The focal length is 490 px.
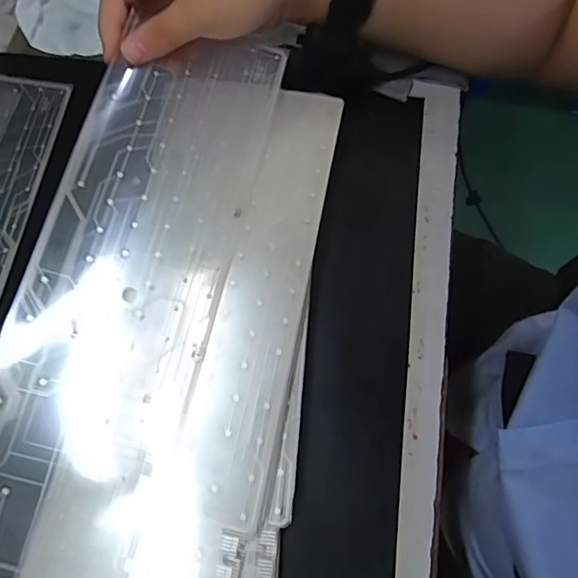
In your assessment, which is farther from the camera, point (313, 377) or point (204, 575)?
point (313, 377)

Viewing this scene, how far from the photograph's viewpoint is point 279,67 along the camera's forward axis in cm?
33.3

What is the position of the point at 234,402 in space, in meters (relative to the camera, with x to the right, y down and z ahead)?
(-0.031, 0.062, 0.283)

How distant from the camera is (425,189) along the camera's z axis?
1.186 ft

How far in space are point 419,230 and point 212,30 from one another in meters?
0.196

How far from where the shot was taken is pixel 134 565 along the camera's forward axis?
26.5 centimetres

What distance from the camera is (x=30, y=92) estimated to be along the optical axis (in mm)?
377

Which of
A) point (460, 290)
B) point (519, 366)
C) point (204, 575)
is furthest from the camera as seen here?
point (460, 290)

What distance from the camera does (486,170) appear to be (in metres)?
0.737

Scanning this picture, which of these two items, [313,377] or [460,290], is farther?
[460,290]

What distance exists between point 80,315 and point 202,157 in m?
0.124

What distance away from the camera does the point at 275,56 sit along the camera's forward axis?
33.2cm

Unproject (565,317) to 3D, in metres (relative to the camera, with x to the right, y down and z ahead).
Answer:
(0.197, 0.018, 0.366)

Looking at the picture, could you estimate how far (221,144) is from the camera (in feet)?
1.052

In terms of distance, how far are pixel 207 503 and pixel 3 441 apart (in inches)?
4.46

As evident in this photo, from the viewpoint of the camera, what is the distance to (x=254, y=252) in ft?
1.015

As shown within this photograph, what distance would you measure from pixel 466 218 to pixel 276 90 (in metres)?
0.519

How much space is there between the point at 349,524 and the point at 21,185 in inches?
12.68

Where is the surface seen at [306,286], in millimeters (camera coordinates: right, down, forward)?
(10, -3, 301)

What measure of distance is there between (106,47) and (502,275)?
485 mm

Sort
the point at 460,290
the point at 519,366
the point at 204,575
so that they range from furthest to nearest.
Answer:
the point at 460,290, the point at 519,366, the point at 204,575

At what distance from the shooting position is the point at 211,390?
11.21 inches

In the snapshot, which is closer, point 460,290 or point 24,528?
point 24,528
